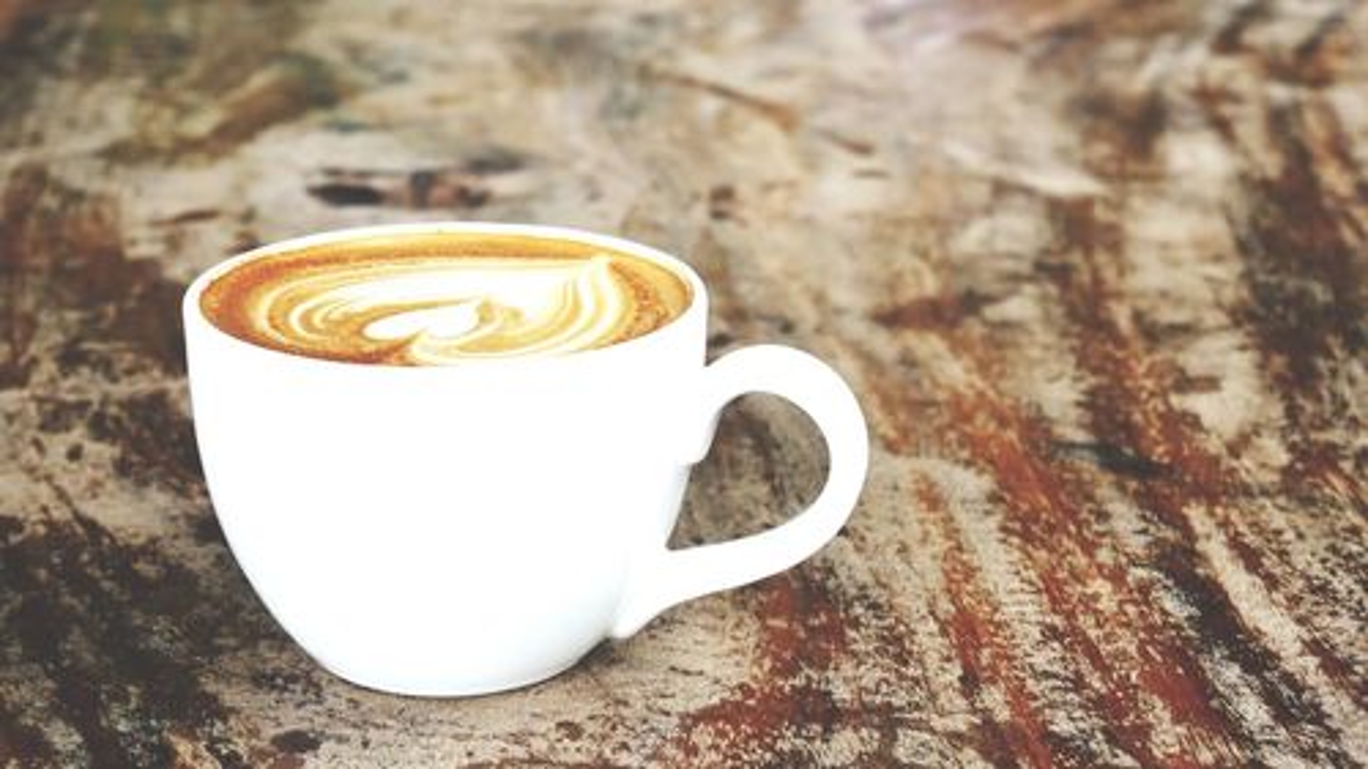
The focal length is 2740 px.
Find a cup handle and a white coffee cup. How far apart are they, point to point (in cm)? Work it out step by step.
Cup handle: pixel (778, 540), depth ≈ 48.8 cm
White coffee cup: pixel (491, 491), depth ≈ 45.8 cm
Difference in the image plane ≈ 5.0 cm
Depth difference = 48.8 - 45.8 = 3.0 cm
Straight-line distance = √(difference in the image plane² + depth difference²) = √(5.0² + 3.0²) = 5.8 cm
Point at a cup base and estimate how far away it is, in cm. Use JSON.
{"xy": [447, 682], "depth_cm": 48.3}
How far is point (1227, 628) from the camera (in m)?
0.509
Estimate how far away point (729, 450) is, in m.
0.603
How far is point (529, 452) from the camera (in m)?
0.457
